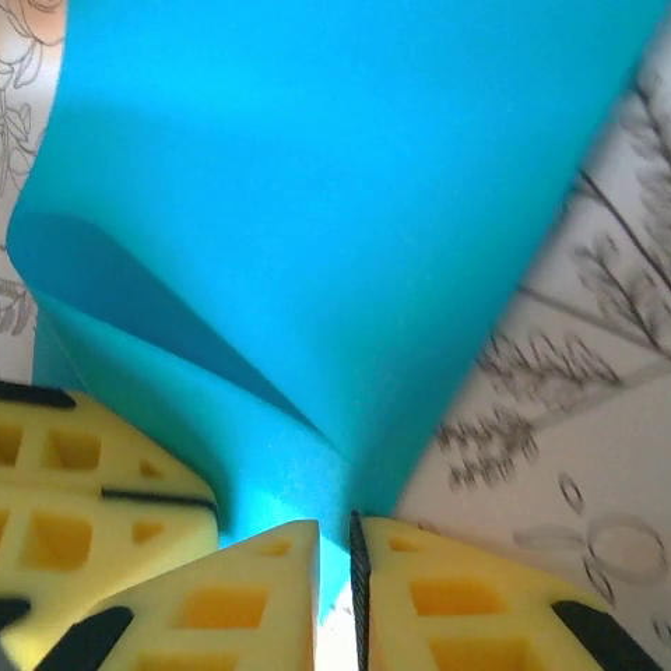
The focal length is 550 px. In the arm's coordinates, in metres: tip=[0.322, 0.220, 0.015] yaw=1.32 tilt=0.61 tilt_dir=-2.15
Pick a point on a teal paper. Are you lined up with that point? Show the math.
Teal paper: at (287, 208)
Where the gripper would land if it went straight down: (345, 537)
Offset right in the picture ~ -0.008 m
Offset up in the picture ~ 0.056 m
Picture right, in the arm's axes = (cos(yaw), sin(yaw)) = (cos(1.32), sin(1.32)) = (0.248, 0.969)
Picture up, in the arm's axes = (-sin(yaw), cos(yaw)) = (-0.969, 0.248)
Move = offset right * picture right + offset up * picture up = -0.008 * (0.248, 0.969) + 0.056 * (-0.969, 0.248) = (-0.056, 0.006) m
Goal = tip + move = (0.322, 0.220) + (-0.056, 0.006) = (0.266, 0.226) m
Distance to move = sqrt((-0.056)**2 + 0.006**2) = 0.056 m
Lined up (within 0.02 m)? 0.056 >= 0.02, so no
